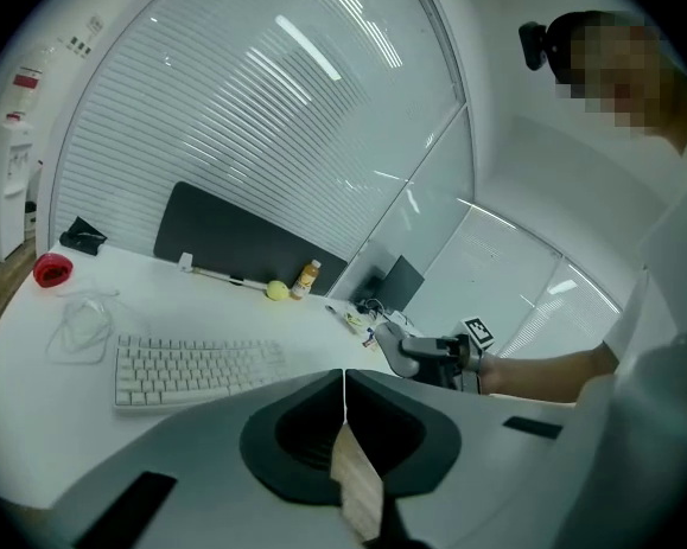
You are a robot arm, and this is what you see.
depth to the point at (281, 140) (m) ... 0.427
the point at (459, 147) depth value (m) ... 0.940
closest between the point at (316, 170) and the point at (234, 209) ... point at (234, 209)
